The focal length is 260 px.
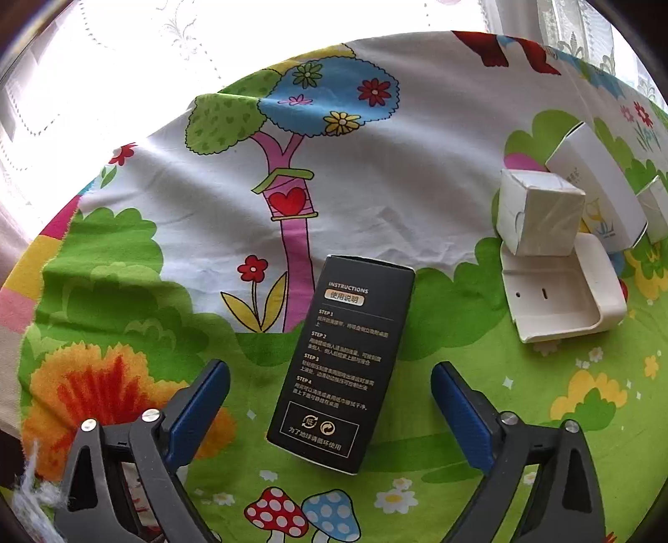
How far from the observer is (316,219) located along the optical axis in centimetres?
14.9

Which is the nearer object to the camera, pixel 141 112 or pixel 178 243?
pixel 178 243

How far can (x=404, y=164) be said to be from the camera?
0.139m

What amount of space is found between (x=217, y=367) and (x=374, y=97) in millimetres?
189

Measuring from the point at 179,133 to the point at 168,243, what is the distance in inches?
4.72

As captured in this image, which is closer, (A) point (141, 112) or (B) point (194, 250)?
(B) point (194, 250)

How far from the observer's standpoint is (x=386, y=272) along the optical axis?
0.101 meters

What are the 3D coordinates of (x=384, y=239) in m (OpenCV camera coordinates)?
(0.031, -0.029, 0.145)

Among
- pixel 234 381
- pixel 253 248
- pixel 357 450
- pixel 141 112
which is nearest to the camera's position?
pixel 357 450

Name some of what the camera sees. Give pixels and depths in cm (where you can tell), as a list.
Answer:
- small white box (538, 213): 9.2 cm
- taller white carton (601, 183)
- cartoon cloth (417, 176): 14.0 cm
- white plastic holder (560, 292)

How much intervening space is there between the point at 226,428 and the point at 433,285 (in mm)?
139

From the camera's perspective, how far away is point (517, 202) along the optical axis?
0.098m

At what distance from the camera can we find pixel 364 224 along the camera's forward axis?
147mm

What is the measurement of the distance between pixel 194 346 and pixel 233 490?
0.281 feet

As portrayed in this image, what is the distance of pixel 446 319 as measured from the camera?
130mm

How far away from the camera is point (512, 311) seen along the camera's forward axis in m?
0.116

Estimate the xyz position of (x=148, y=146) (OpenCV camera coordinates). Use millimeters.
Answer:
(-155, -121, 154)

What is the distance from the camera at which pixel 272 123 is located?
149 millimetres
